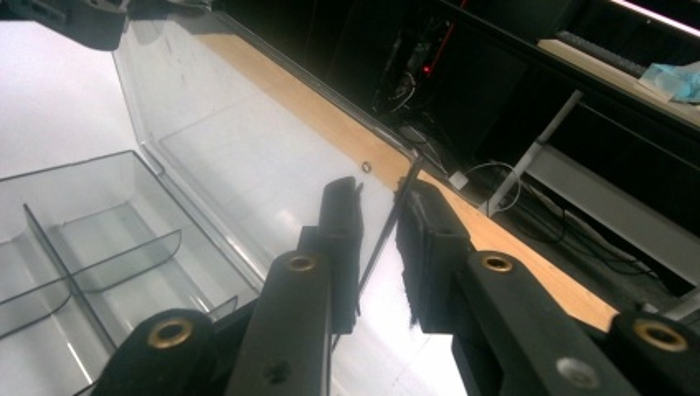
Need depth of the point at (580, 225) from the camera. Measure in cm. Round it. ~178 centimetres
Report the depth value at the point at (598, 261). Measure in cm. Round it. ~159 centimetres
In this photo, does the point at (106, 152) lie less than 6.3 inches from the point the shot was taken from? no
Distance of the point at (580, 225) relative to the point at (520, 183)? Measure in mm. ~569 millimetres
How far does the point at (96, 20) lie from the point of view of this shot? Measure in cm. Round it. ~16 centimetres
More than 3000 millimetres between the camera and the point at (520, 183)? no
